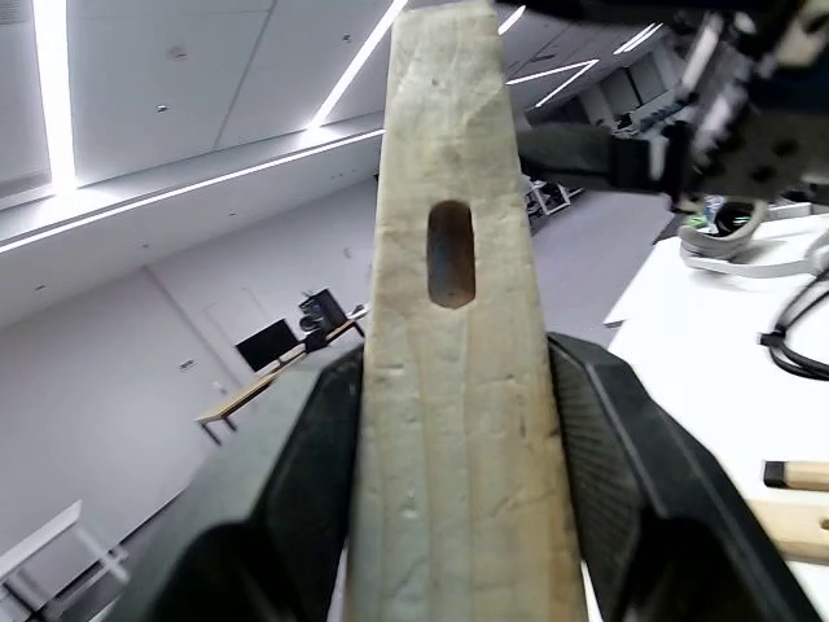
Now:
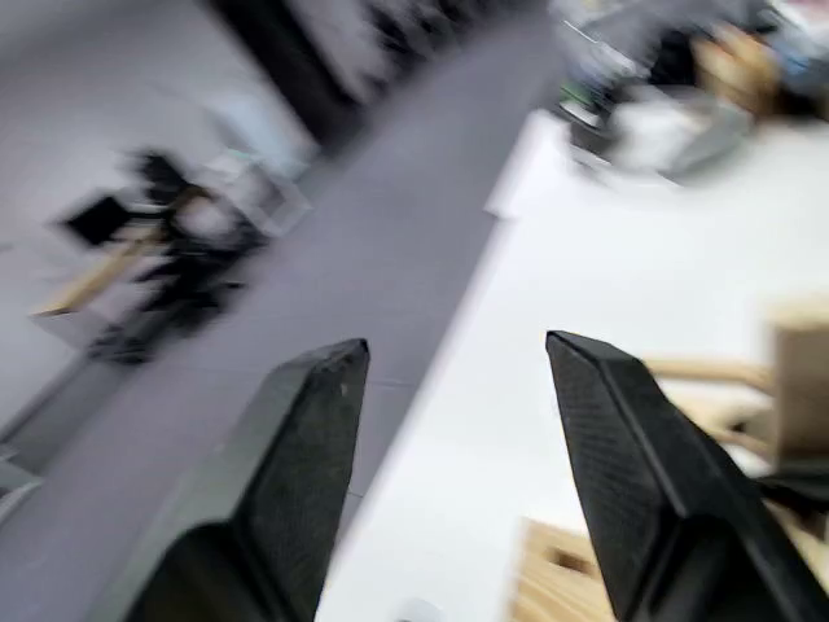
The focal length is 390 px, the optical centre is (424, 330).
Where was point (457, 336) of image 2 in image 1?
hidden
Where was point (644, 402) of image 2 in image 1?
on the gripper
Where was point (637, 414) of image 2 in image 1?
on the gripper
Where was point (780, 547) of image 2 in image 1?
on the gripper
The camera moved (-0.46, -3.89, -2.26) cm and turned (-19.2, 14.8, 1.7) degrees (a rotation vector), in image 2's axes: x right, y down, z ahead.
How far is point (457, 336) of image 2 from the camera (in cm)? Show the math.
Same point in image 1: hidden, so can't triangulate
Depth by eye ≈ 64.1 cm
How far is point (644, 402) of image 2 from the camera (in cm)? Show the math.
Same point in image 1: it moves with the camera, so can't triangulate
Depth by eye ≈ 6.3 cm
